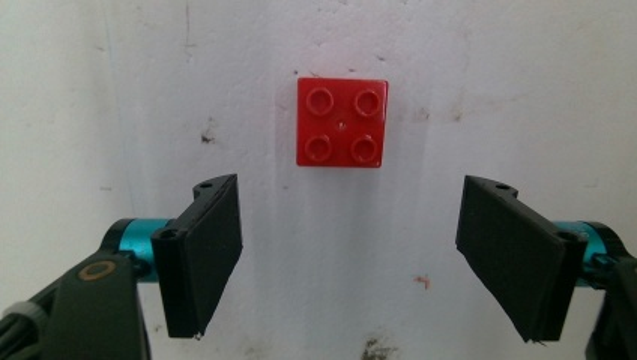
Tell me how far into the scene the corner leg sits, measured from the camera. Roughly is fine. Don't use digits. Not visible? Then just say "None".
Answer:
None
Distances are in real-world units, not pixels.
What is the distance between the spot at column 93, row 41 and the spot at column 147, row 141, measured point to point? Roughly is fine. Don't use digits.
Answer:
forty-seven millimetres
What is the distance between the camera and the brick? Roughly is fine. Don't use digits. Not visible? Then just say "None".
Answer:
one hundred eleven millimetres
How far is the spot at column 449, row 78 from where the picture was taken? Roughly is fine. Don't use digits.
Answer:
one hundred forty-nine millimetres
